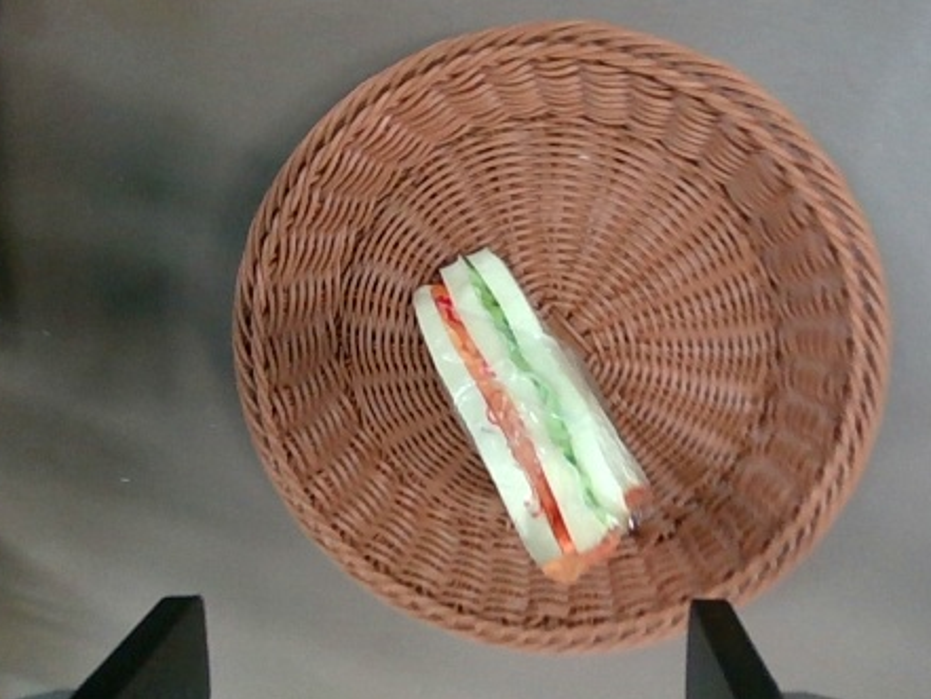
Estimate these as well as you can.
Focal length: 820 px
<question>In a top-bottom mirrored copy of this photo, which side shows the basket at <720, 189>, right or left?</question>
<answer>right</answer>
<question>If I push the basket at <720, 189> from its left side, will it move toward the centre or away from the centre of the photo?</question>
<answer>away from the centre</answer>
